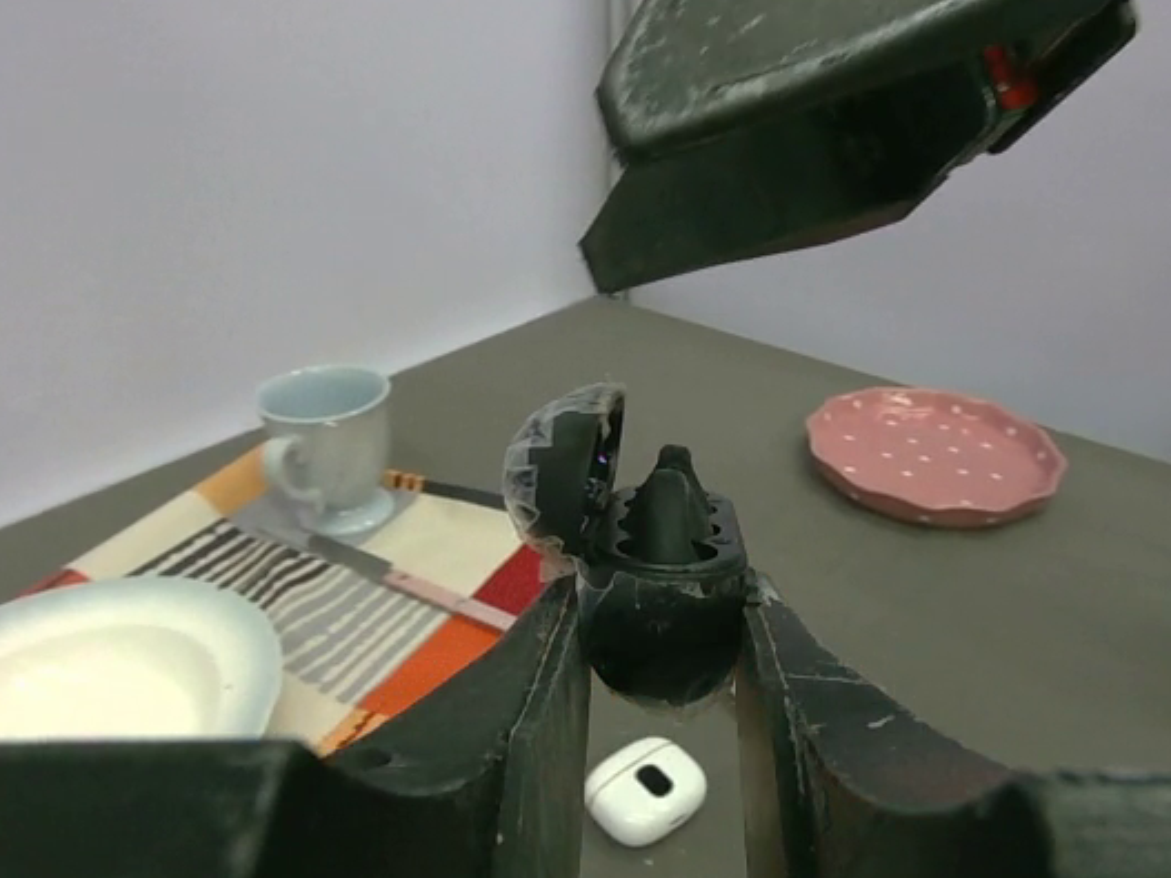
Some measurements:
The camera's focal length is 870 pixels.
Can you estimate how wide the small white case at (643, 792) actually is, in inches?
Around 2.0 inches, I'd say.
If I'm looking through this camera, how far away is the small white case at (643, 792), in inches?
About 15.4 inches.
